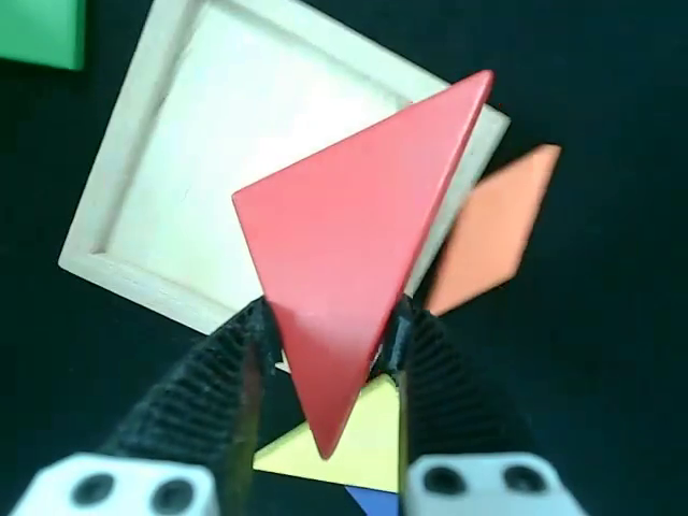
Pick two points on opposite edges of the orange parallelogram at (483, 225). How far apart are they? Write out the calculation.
Actual span ≈ 2.9 cm
Edge pixels: (457, 215), (527, 242)
Span in pixels = √((527 − 457)² + (242 − 215)²) = 75 px
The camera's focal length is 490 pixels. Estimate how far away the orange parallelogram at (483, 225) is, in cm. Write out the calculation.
Distance = focal length × actual span / span in pixels = 490 × 2.9 / 75 = 18.9 cm
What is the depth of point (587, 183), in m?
0.184
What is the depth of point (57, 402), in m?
0.201
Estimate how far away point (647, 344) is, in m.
0.199
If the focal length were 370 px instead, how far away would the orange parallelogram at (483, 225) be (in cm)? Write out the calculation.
Distance = focal length × actual span / span in pixels = 370 × 2.9 / 75 = 14.3 cm
